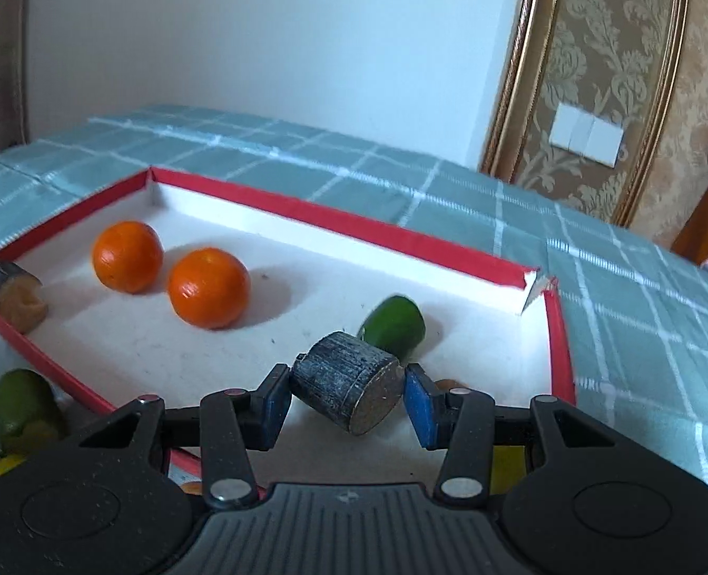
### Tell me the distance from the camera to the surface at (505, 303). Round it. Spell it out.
Twenty-five centimetres.

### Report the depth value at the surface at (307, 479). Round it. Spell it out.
Fourteen centimetres.

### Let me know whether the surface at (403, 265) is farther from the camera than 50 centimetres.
No.

